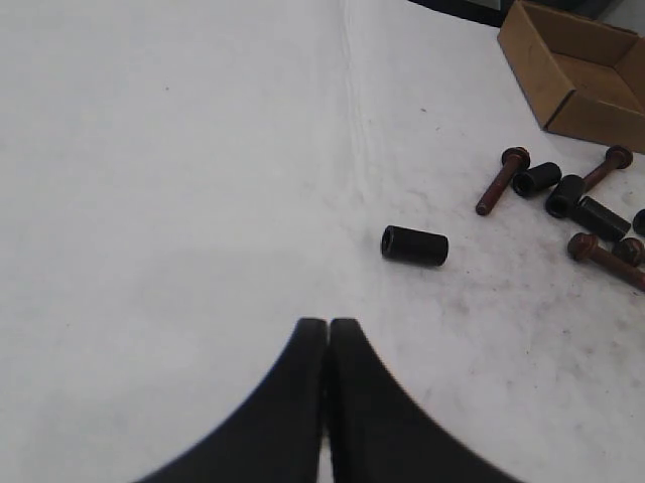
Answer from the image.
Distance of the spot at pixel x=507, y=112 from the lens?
I'd estimate 0.427 metres.
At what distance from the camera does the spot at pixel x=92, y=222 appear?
About 0.240 metres.
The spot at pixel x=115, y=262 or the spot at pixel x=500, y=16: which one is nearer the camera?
The spot at pixel x=115, y=262 is closer to the camera.
